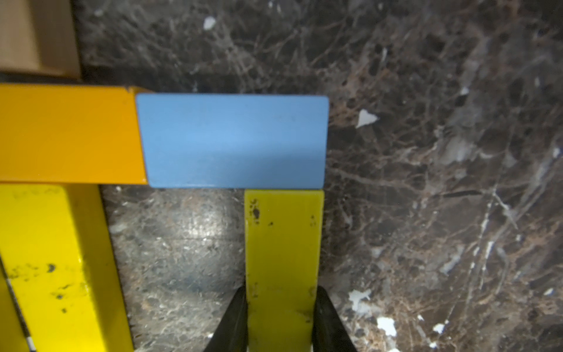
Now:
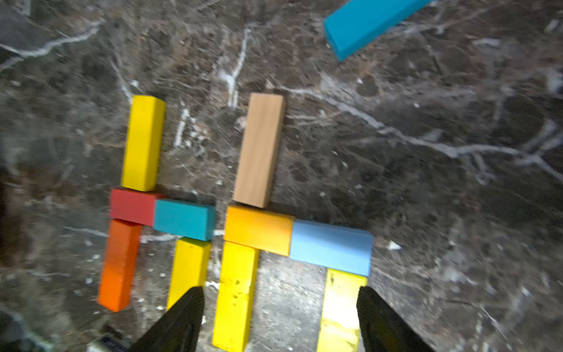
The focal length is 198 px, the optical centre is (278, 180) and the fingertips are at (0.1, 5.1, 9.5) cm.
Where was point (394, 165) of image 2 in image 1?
out of view
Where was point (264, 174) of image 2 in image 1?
out of view
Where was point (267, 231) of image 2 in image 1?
[79, 135]
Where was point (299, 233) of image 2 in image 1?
[162, 124]
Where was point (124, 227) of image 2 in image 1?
out of view
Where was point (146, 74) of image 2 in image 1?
out of view
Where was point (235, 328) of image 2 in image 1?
[85, 345]
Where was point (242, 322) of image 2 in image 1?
[96, 332]
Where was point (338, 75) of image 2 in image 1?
out of view
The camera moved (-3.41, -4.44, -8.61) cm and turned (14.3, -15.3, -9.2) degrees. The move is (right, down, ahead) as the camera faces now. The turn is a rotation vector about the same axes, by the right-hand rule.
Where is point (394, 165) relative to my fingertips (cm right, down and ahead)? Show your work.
In image 1: out of view, so can't triangulate
Estimated depth ≈ 15.5 cm
Right of the camera = (x - centre x) · depth / focal length = (394 - 278) · 15.5 / 198 = 9.1 cm
Down from the camera = (y - centre y) · depth / focal length = (165 - 180) · 15.5 / 198 = -1.2 cm
Offset = (right, down, depth) - fingertips = (9.1, -1.2, 15.5) - (0.1, 5.1, 9.5) = (9.0, -6.3, 6.0) cm
Is that point where the fingertips would close? no
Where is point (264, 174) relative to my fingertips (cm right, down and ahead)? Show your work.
In image 1: out of view, so can't triangulate
Estimated depth ≈ 16.9 cm
Right of the camera = (x - centre x) · depth / focal length = (264 - 278) · 16.9 / 198 = -1.2 cm
Down from the camera = (y - centre y) · depth / focal length = (174 - 180) · 16.9 / 198 = -0.5 cm
Offset = (right, down, depth) - fingertips = (-1.2, -0.5, 16.9) - (0.1, 5.1, 9.5) = (-1.3, -5.6, 7.4) cm
Is that point where the fingertips would close? no
